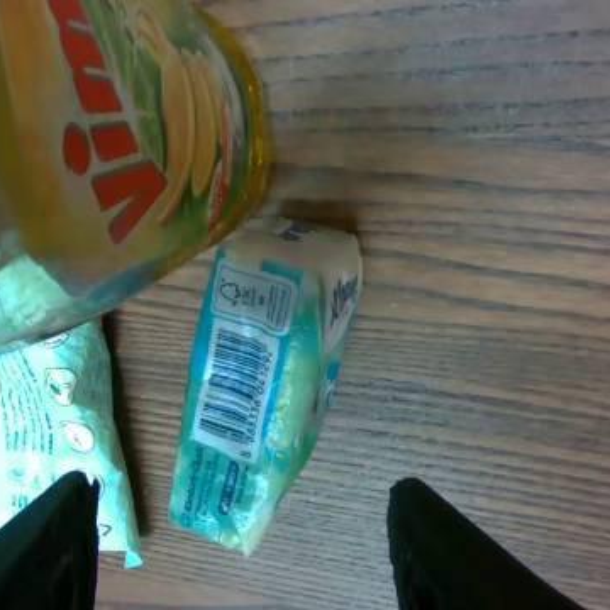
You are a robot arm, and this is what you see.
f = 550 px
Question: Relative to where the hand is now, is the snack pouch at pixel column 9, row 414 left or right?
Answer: Left

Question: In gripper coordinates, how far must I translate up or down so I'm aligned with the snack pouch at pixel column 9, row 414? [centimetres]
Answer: 3.4 cm down

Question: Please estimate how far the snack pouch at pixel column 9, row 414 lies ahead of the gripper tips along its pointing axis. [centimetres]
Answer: 7.1 cm

